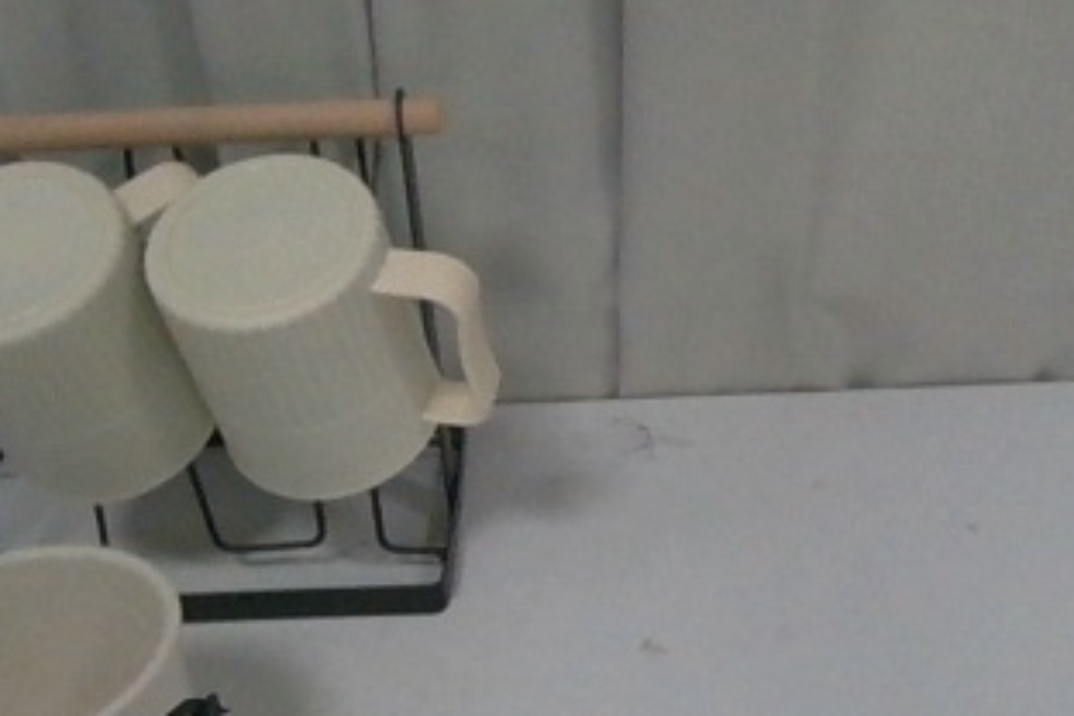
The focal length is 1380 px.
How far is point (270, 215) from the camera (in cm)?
43.5
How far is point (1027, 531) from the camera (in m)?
0.558
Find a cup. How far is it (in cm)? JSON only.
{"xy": [287, 294], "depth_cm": 41.8}
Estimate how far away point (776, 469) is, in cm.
60.1
